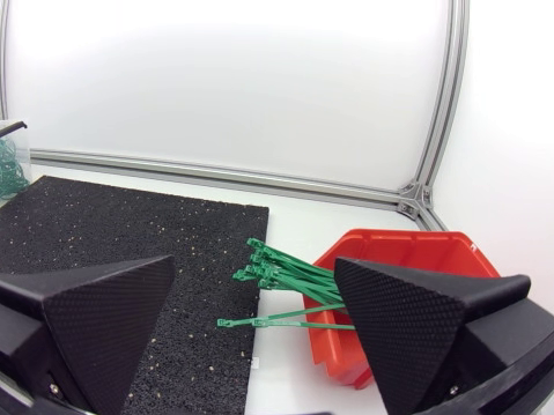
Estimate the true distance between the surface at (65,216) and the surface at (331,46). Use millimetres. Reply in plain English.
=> The surface at (331,46) lies at a distance from the surface at (65,216) of about 630 mm.
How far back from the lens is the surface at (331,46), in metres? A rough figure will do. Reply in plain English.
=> From the viewpoint of this photo, the surface at (331,46) is 0.47 m away.
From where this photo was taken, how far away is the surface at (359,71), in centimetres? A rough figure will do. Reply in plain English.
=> The camera is separated from the surface at (359,71) by 49 cm.
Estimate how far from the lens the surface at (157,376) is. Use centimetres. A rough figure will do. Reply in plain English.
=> The distance from the camera to the surface at (157,376) is 21 cm.
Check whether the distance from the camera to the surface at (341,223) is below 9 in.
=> nope
